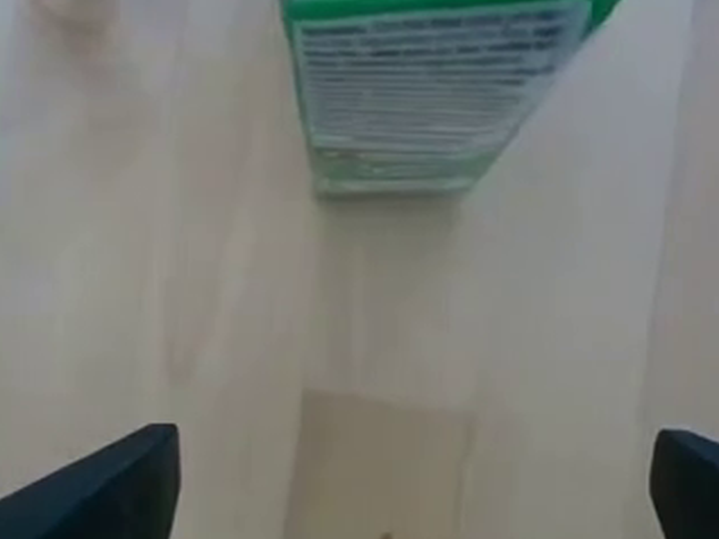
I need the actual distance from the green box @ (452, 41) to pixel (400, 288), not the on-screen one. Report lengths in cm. roughly 11.3 cm
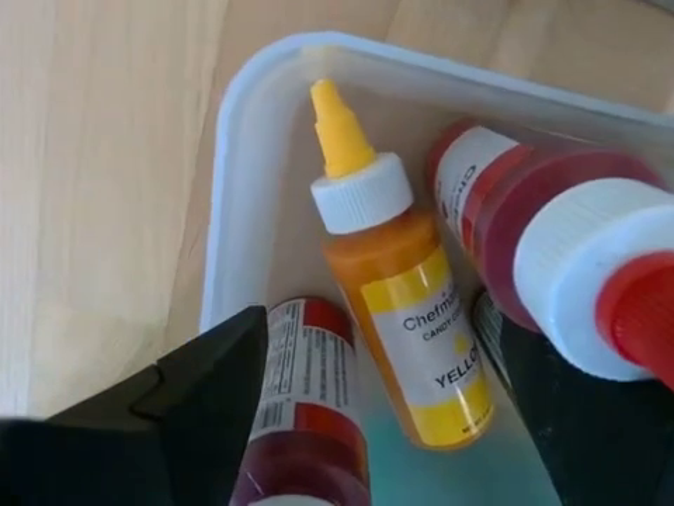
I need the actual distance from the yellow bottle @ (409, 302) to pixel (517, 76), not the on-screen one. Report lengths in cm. roughly 7.8 cm
